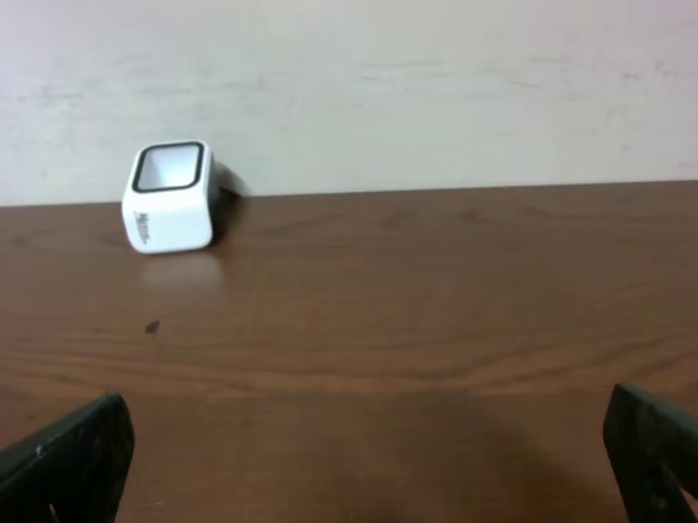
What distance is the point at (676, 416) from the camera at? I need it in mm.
The camera is 74 millimeters from the point at (676, 416).
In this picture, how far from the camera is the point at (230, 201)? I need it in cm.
That's 61.8 centimeters.
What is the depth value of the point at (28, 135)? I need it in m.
Depth: 0.608 meters.
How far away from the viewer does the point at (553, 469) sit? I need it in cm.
I'd say 25.9 centimeters.
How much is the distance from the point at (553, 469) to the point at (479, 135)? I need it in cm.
roughly 40.9 centimeters
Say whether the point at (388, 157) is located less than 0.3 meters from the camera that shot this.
nope
